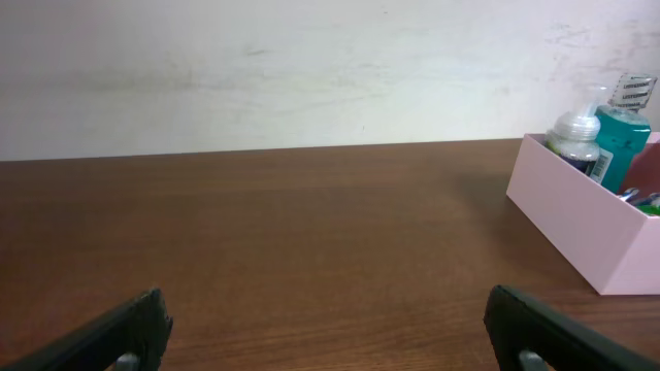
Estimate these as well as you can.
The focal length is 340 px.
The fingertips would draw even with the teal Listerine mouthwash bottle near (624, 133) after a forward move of 276 millimetres.
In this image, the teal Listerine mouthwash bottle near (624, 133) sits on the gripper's right.
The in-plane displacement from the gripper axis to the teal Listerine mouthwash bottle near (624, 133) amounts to 316 millimetres to the right and 34 millimetres down.
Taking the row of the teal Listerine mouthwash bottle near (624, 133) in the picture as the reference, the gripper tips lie below it.
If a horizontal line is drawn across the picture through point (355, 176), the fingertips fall below it.
